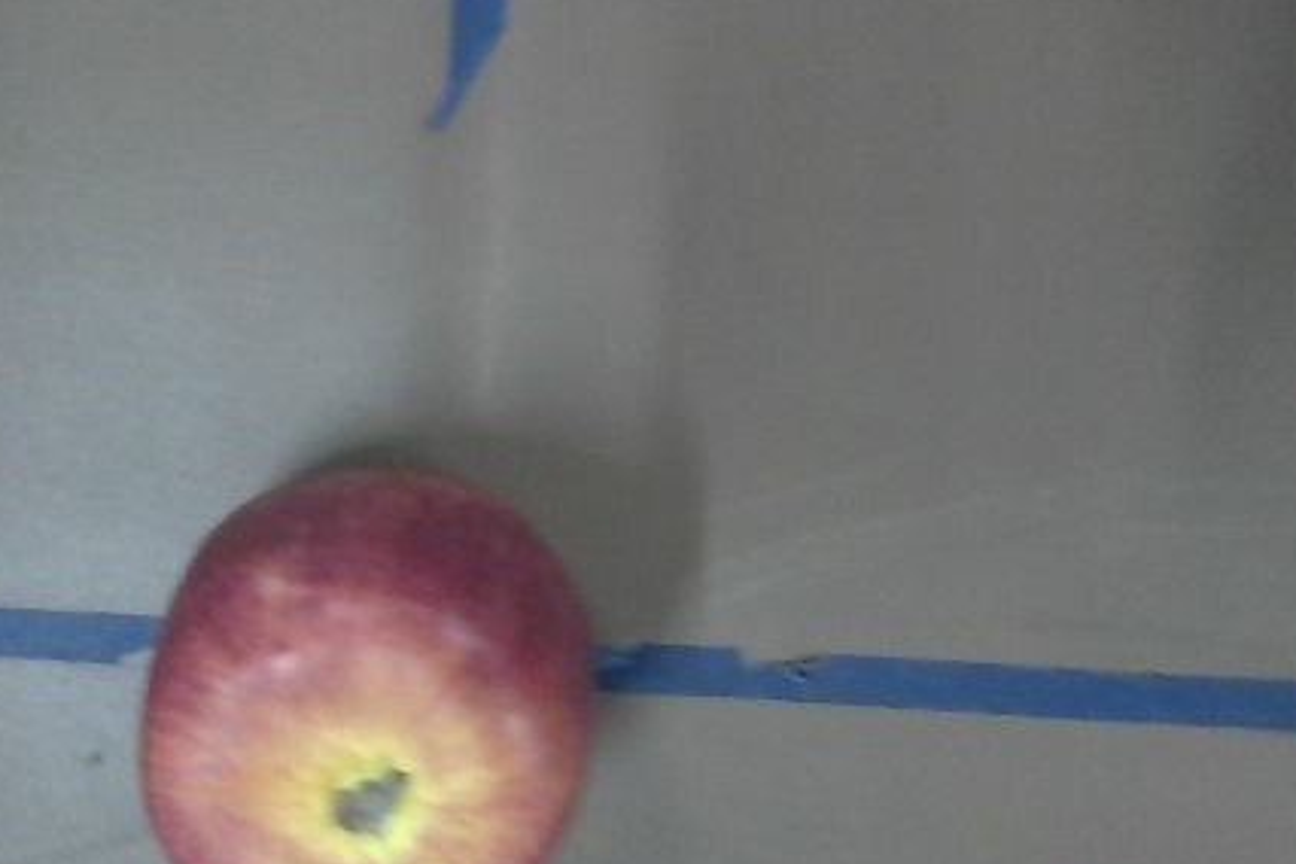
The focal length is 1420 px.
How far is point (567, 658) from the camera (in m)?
0.23
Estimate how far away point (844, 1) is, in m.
0.25
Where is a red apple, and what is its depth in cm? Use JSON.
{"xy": [369, 707], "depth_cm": 21.6}
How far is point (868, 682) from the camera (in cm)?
26.6
